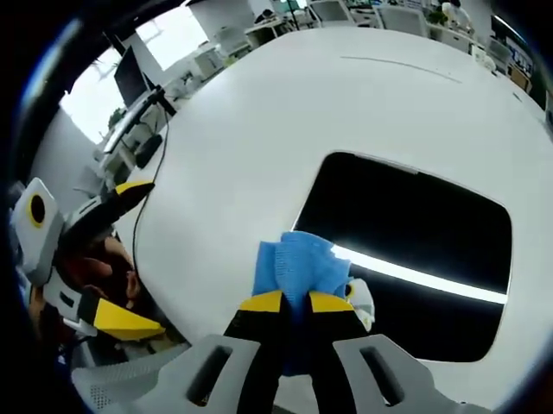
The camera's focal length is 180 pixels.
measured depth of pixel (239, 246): 16.6cm
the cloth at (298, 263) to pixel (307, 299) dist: 2.4cm
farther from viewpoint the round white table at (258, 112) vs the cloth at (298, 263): the round white table
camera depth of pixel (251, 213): 17.8cm
